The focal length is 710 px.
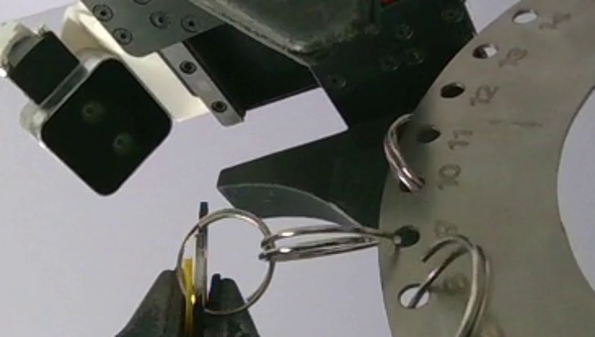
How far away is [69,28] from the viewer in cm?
25.1

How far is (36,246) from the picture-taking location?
81.6cm

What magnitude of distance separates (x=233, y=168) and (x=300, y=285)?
47.7 cm

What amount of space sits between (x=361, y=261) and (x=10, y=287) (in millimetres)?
415

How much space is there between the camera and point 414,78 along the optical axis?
22.4 cm

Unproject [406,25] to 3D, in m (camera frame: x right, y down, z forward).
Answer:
(0.031, -0.041, 0.211)

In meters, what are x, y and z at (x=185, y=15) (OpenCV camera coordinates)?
(-0.034, -0.046, 0.212)

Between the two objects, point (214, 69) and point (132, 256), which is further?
point (132, 256)

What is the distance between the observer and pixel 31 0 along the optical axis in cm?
95.3

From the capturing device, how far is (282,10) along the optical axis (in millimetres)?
126

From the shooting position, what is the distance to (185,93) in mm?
257

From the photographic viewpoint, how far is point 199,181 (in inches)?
31.54

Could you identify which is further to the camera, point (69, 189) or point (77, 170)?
point (69, 189)

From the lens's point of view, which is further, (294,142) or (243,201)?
(294,142)

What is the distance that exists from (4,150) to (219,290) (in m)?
0.846

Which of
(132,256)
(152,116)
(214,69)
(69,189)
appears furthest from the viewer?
(69,189)

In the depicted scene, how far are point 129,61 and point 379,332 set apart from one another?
49.4 centimetres

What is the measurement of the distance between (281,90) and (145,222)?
571mm

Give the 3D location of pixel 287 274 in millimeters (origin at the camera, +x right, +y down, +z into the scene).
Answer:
(-12, 110, 726)

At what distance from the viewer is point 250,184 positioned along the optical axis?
0.245 meters

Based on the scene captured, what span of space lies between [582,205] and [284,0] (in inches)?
24.89

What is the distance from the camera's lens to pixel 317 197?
22.1 centimetres

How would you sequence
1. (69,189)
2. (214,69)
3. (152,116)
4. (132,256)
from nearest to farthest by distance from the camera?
1. (214,69)
2. (152,116)
3. (132,256)
4. (69,189)
